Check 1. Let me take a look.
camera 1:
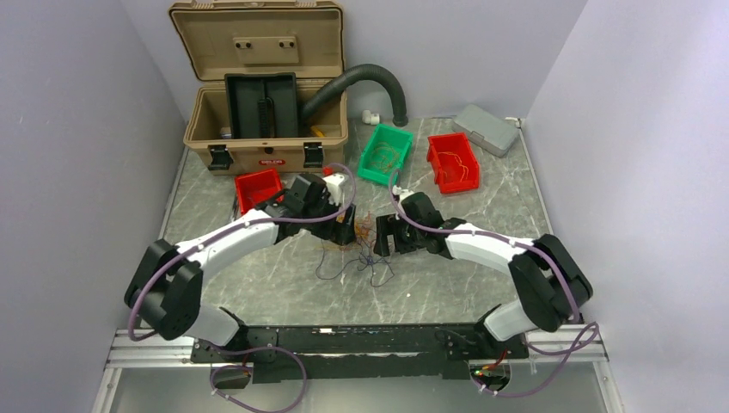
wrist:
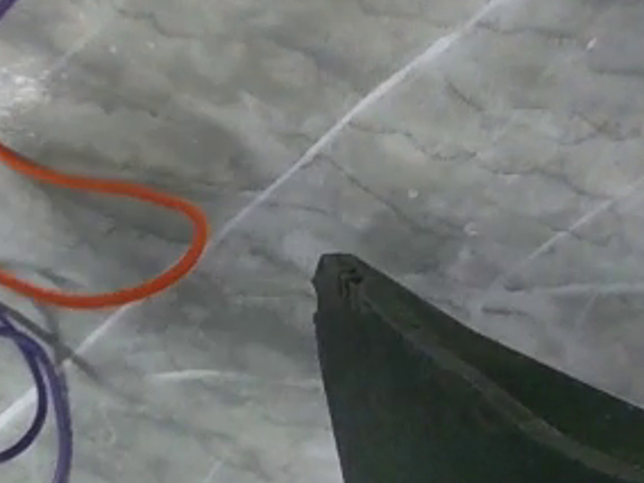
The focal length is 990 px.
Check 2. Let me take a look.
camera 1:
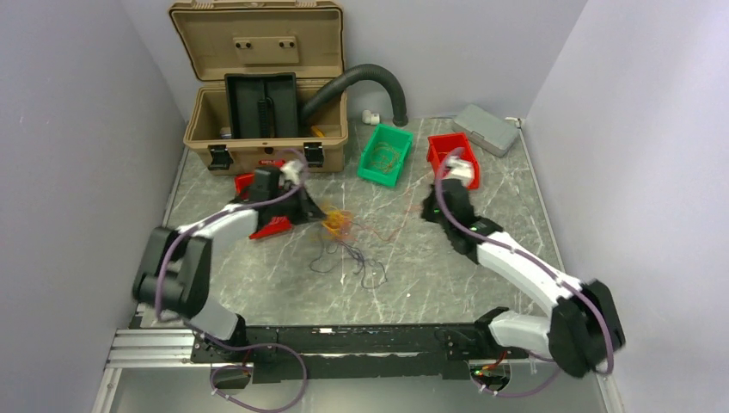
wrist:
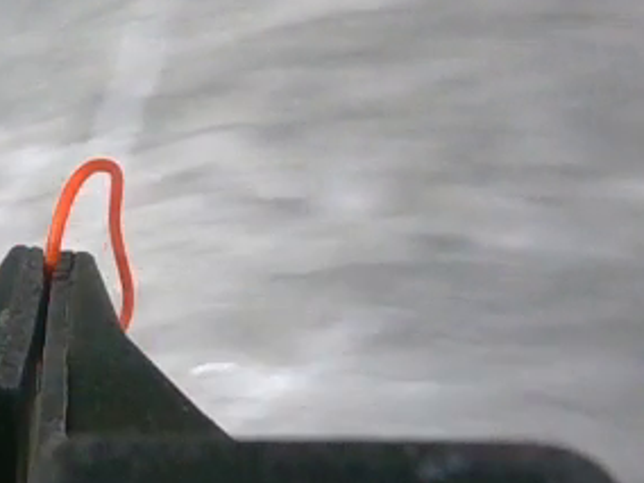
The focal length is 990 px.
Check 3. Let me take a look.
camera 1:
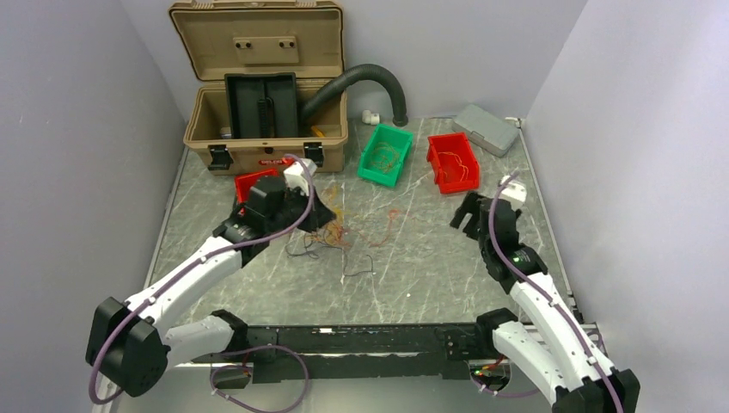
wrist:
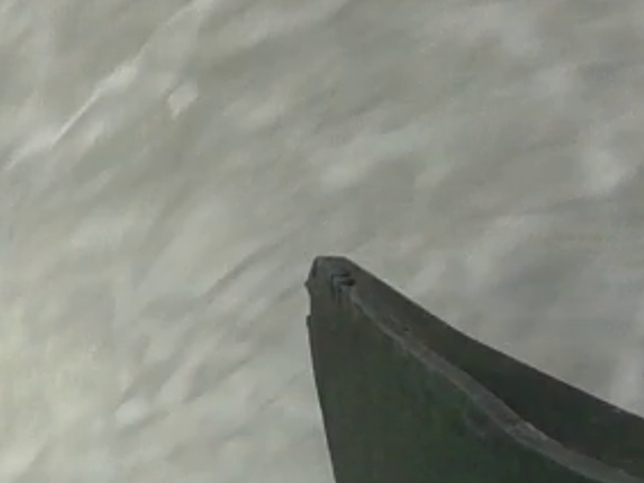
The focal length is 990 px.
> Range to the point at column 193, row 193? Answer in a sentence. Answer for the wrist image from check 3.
It's 30.0 centimetres away.
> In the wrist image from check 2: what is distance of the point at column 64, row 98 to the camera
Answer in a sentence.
That's 28.0 centimetres.
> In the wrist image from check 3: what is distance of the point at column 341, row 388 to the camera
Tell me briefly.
13.7 centimetres or so.
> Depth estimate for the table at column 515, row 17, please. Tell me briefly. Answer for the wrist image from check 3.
Roughly 30.3 centimetres from the viewpoint.
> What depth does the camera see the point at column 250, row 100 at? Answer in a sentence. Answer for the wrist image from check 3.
The depth is 30.2 centimetres.
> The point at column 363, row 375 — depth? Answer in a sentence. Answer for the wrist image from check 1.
The point at column 363, row 375 sits about 12.8 centimetres away.
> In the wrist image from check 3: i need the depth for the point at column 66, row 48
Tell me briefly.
Roughly 30.5 centimetres from the viewpoint.
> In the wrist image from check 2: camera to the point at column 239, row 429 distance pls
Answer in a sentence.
The point at column 239, row 429 sits about 27.3 centimetres away.
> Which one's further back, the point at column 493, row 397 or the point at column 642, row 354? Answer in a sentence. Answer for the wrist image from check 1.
The point at column 642, row 354 is the more distant one.
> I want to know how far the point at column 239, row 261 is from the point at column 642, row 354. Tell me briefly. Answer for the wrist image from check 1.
~6.3 centimetres
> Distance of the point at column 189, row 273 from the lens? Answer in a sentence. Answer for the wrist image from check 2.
The camera is 27.5 centimetres from the point at column 189, row 273.
